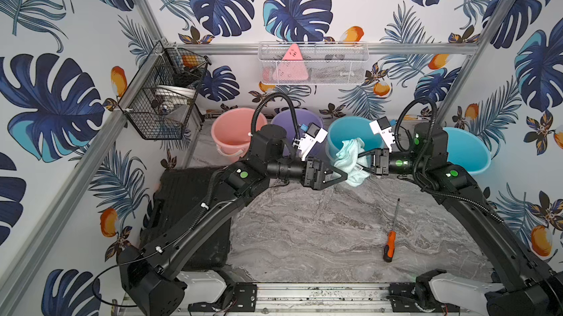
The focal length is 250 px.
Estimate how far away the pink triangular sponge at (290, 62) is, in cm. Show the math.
Edge pixels: (290, 45), (290, 80)
Actual span ≈ 12.4 cm
Apparent span = 80 − 45 = 35 px
Distance from the camera = focal length × actual span ÷ apparent span = 250 × 12.4 ÷ 35 = 88.6 cm
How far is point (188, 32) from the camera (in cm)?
91.7
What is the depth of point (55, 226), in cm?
51.1
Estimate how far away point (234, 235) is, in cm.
88.7
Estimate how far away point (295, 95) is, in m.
1.159
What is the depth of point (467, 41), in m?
0.950
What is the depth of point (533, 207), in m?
0.727
